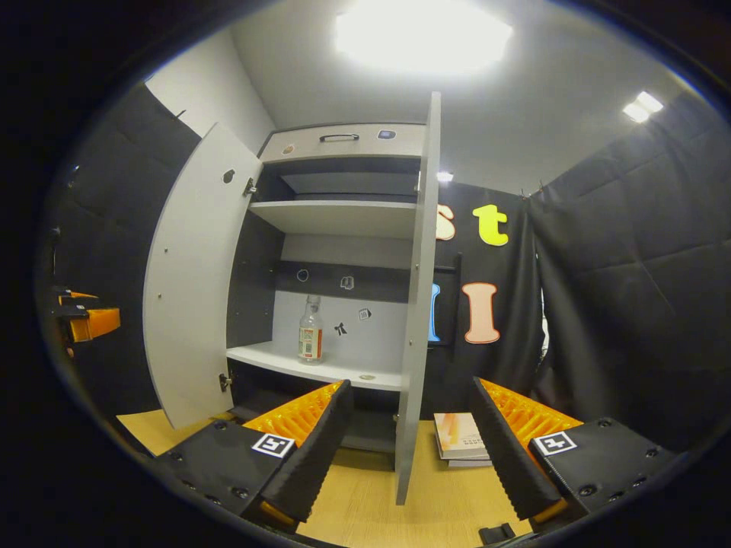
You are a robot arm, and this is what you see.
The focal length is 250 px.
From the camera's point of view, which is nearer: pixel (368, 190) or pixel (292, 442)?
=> pixel (292, 442)
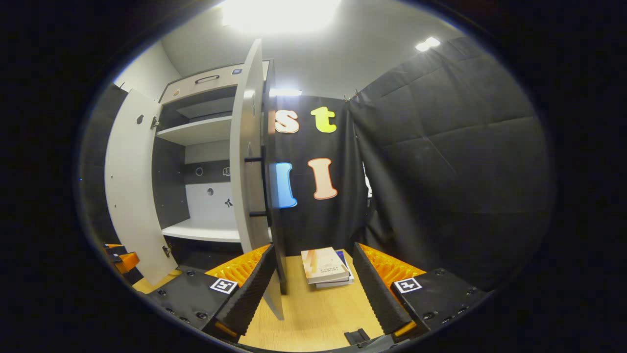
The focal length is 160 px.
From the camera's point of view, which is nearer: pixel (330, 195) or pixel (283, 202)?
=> pixel (283, 202)
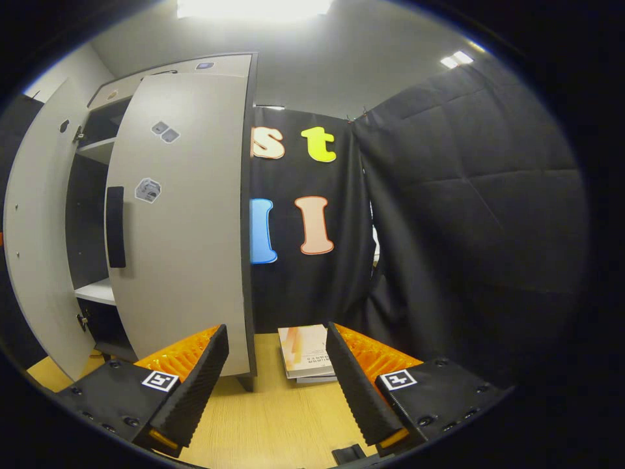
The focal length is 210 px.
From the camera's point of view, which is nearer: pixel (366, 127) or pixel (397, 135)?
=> pixel (397, 135)
